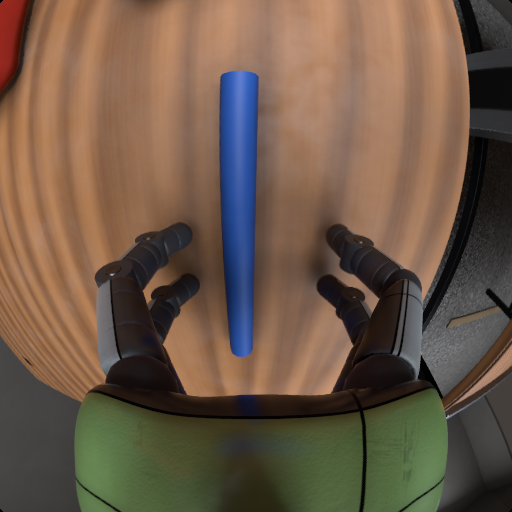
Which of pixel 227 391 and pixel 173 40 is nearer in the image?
pixel 173 40

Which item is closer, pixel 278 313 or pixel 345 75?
pixel 345 75

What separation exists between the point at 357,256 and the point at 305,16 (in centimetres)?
14.6

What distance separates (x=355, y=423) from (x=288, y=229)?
12.1 cm

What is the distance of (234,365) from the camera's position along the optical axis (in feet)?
0.696

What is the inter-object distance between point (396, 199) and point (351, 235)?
0.058 metres

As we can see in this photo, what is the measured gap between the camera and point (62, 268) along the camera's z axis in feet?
0.509

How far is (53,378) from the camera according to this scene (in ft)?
1.085

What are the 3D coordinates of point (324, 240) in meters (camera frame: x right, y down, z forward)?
(0.046, -0.010, 0.141)

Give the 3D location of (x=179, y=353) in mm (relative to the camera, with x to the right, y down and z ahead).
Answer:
(-81, 103, 205)

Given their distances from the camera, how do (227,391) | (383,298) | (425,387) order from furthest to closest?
(227,391) → (383,298) → (425,387)

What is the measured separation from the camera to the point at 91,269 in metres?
0.155

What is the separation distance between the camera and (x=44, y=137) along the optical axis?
9.5cm

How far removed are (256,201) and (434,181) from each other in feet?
0.443

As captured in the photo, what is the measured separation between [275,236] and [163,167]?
84mm

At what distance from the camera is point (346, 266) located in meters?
0.104

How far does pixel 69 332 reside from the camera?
20.6 centimetres

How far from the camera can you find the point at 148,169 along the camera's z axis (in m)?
0.118

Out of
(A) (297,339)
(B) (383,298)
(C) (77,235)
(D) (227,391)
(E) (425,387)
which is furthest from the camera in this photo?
(D) (227,391)

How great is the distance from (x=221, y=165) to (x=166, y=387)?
0.099 meters

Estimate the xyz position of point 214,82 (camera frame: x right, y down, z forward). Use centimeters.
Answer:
(-2.3, -9.8, 9.4)

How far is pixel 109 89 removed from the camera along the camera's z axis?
3.47 inches

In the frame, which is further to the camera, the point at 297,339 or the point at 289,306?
the point at 297,339
